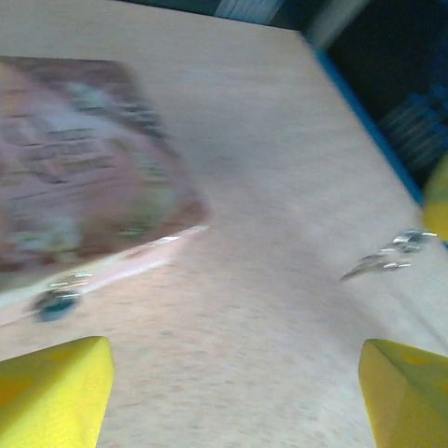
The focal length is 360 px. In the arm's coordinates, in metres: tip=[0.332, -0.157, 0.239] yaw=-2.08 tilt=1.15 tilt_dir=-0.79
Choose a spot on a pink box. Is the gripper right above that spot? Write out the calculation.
Pink box: pixel (35, 168)
Going straight down, the gripper lands at: (70, 426)
Error right in the image ≈ -0.074 m
Error up in the image ≈ 0.143 m
Image right, in the arm's axes = (cos(yaw), sin(yaw)) = (cos(-2.08), sin(-2.08)) = (-0.487, -0.873)
Image up, in the arm's axes = (-sin(yaw), cos(yaw)) = (0.873, -0.487)
Move = error right * image right + error up * image up = -0.074 * (-0.487, -0.873) + 0.143 * (0.873, -0.487) = (0.161, -0.005) m
Target = tip + move = (0.332, -0.157) + (0.161, -0.005) = (0.493, -0.162) m
Distance to move = sqrt(0.161^2 + (-0.005)^2) = 0.161 m
Lined up (within 0.02 m)? 0.161 >= 0.02, so no
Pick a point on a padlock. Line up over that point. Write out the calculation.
Padlock: pixel (55, 300)
Going straight down, the gripper lands at: (70, 426)
Error right in the image ≈ -0.036 m
Error up in the image ≈ 0.072 m
Image right, in the arm's axes = (cos(yaw), sin(yaw)) = (cos(-2.08), sin(-2.08)) = (-0.487, -0.873)
Image up, in the arm's axes = (-sin(yaw), cos(yaw)) = (0.873, -0.487)
Move = error right * image right + error up * image up = -0.036 * (-0.487, -0.873) + 0.072 * (0.873, -0.487) = (0.080, -0.004) m
Target = tip + move = (0.332, -0.157) + (0.080, -0.004) = (0.412, -0.161) m
Distance to move = sqrt(0.080^2 + (-0.004)^2) = 0.080 m
Already lined up (within 0.02 m)? 0.080 >= 0.02, so no
